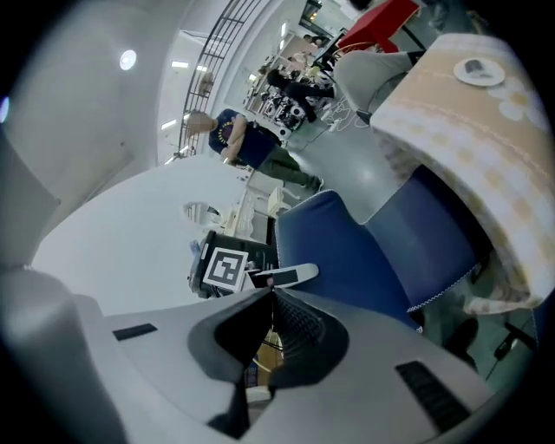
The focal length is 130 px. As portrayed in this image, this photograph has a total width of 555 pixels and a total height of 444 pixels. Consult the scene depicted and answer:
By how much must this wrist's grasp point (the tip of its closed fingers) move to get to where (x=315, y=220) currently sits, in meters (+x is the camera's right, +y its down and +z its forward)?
(0.126, -0.065, 0.255)

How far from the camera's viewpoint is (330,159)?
1523 millimetres

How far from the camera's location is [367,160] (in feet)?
3.29

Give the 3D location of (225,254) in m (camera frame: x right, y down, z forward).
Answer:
(-0.081, 0.051, 0.213)

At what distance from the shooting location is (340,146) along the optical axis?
140.3 cm

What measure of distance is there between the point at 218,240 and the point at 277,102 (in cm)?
440.2

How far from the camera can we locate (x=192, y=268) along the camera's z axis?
35.53 inches

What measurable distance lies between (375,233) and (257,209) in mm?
2199

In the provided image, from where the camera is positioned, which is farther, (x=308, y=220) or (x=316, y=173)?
(x=316, y=173)

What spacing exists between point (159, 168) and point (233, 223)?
6.312ft

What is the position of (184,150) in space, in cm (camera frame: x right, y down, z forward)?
(-355.9, -298.8, 423.2)

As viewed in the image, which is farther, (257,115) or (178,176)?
(257,115)

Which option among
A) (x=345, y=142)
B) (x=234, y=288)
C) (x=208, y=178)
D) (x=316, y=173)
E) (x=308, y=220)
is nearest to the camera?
(x=234, y=288)

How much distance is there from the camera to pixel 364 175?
1.00m

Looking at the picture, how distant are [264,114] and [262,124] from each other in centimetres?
42.8

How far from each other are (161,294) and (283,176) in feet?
6.43

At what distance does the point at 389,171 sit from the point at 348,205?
0.46 m

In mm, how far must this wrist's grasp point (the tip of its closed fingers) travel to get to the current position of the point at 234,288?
102

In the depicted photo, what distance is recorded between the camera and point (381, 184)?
33.08 inches

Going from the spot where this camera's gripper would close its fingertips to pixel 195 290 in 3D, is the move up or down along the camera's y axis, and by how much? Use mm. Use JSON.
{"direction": "down", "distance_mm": 462}

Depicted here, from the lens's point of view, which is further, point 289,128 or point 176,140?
point 176,140

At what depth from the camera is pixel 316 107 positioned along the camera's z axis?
7.998 ft

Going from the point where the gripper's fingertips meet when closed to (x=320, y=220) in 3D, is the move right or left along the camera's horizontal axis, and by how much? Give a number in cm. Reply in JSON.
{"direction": "right", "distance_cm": 14.4}

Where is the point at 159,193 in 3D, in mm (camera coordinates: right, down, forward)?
(-1827, -504, 1696)

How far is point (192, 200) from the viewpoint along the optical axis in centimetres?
195.2

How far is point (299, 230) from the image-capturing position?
1.077 ft

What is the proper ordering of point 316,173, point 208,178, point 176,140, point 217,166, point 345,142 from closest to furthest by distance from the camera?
point 345,142 → point 316,173 → point 208,178 → point 217,166 → point 176,140
